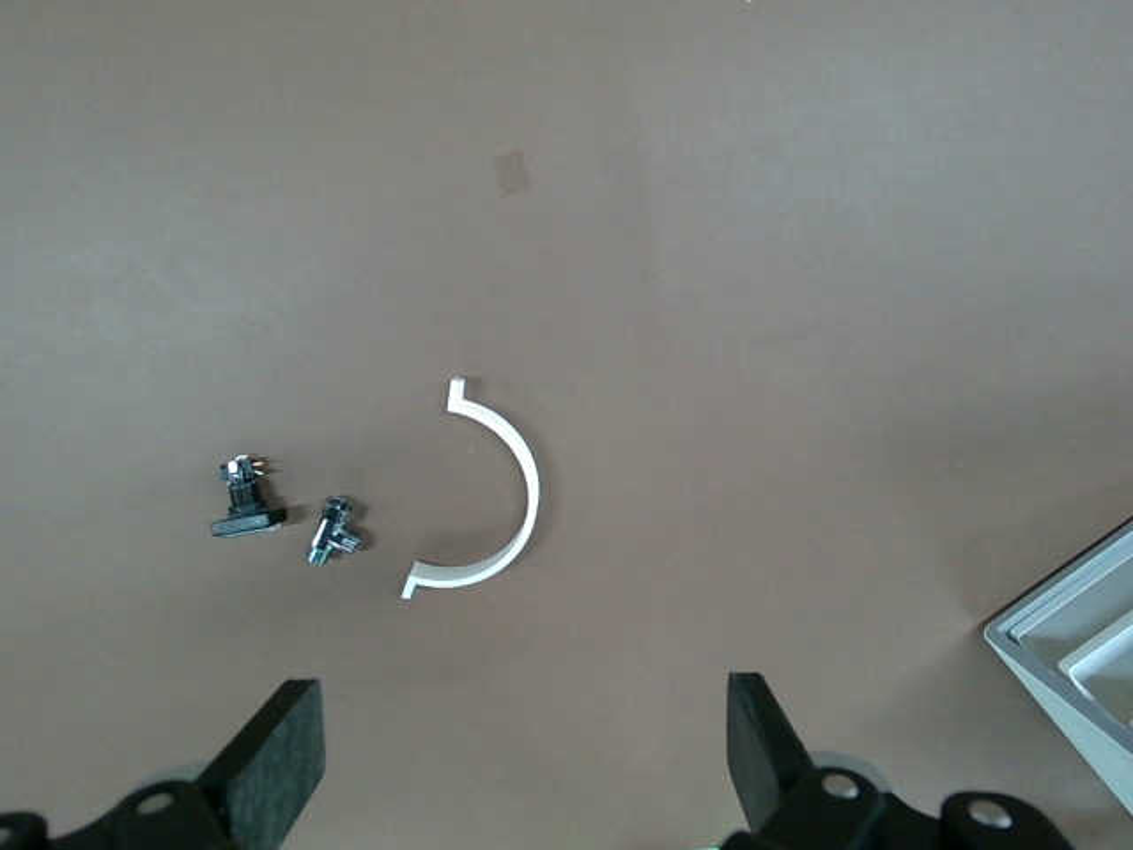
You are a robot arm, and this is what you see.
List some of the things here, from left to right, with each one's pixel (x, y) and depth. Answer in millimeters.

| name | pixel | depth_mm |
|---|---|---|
| black electrical connector | [248, 514] | 555 |
| white curved plastic part | [422, 572] | 579 |
| gray plastic tray | [1070, 640] | 538 |

